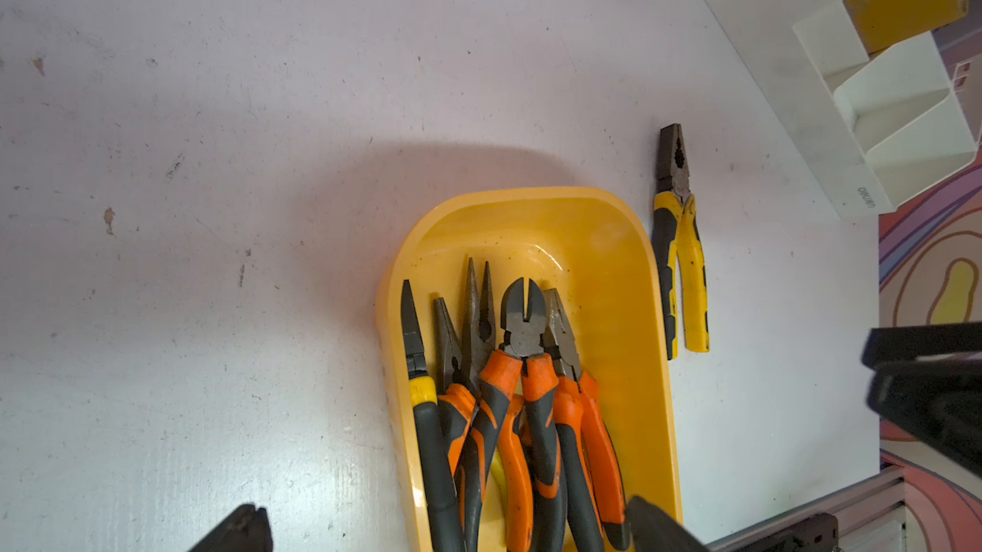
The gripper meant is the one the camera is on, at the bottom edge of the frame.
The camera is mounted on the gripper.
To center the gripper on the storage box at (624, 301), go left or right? right
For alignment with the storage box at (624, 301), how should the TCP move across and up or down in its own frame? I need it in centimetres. right: 11.5 centimeters and down: 2.1 centimeters
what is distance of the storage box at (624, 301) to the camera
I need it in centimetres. roughly 24.7 centimeters
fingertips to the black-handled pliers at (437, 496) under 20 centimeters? yes
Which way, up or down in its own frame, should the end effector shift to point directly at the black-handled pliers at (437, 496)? down
